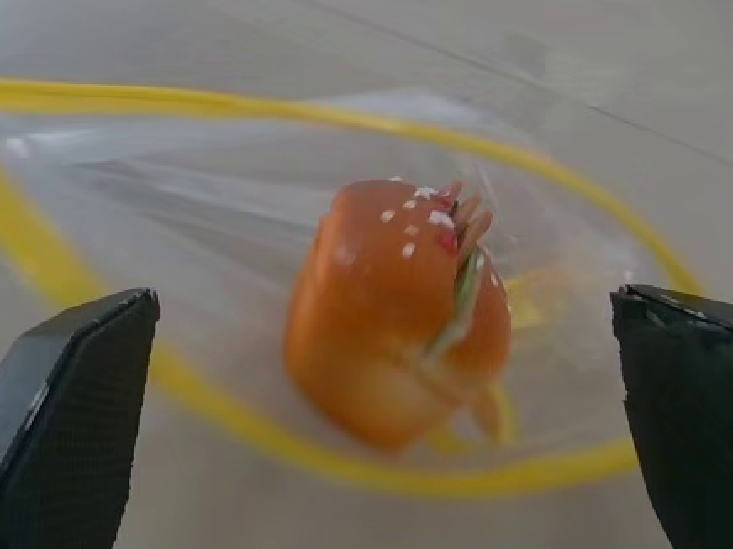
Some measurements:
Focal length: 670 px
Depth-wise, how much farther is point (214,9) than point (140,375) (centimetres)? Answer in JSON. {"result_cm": 19.5}
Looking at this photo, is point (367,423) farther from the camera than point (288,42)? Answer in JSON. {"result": false}
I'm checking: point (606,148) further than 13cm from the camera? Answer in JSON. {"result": true}
